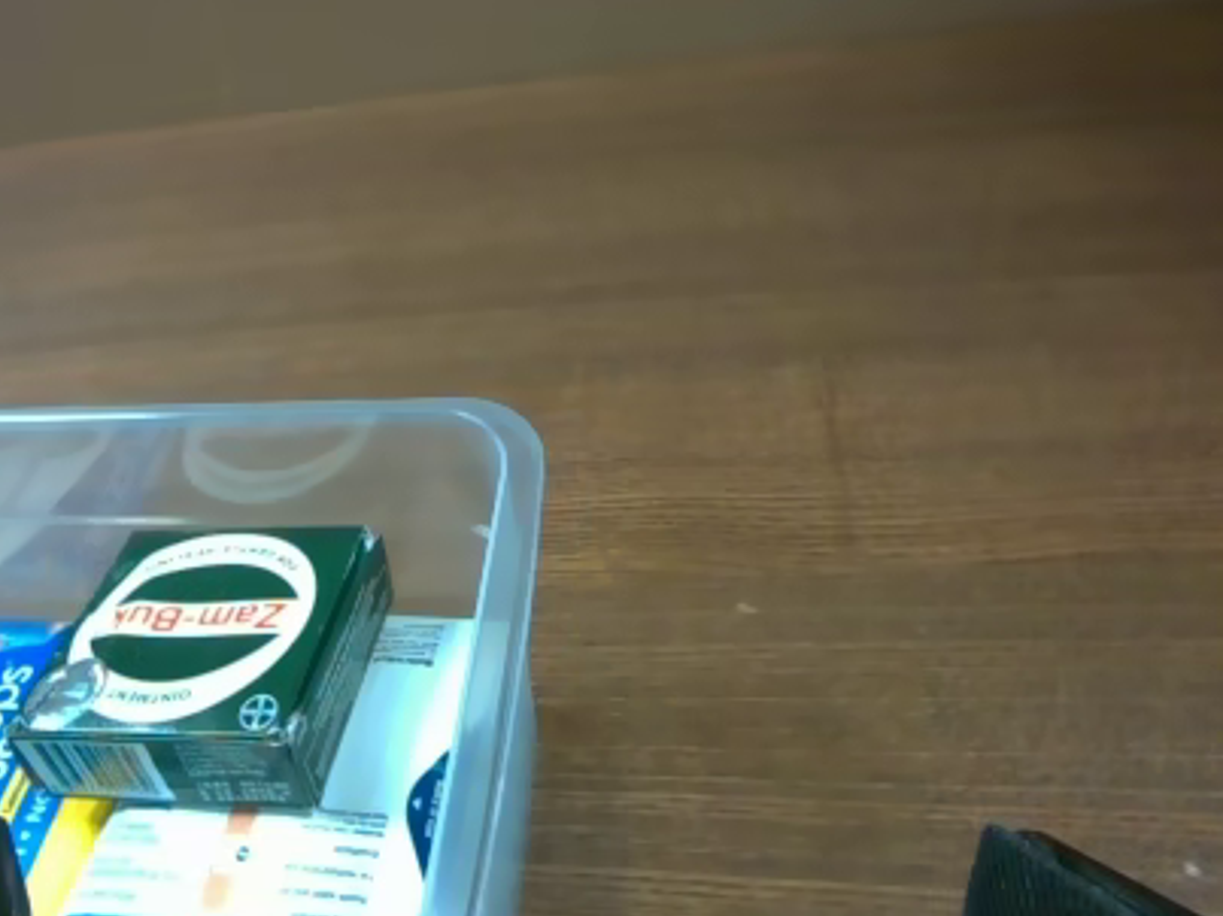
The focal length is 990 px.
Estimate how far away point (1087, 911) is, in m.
0.077
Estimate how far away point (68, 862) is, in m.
0.210
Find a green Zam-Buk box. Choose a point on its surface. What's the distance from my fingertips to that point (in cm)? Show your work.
Where the fingertips would meet: at (520, 870), depth ~ 9.5 cm
Green Zam-Buk box: at (189, 705), depth ~ 19.7 cm
Ahead = object depth - fingertip depth = 19.7 - 9.5 = 10.2 cm
Right of the fingertips ~ -6.6 cm
Down from the fingertips ~ 0.4 cm
Distance = sqrt(ahead**2 + right**2 + down**2) = sqrt(10.2**2 + (-6.6)**2 + 0.4**2) = 12.2 cm
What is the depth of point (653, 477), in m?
0.330
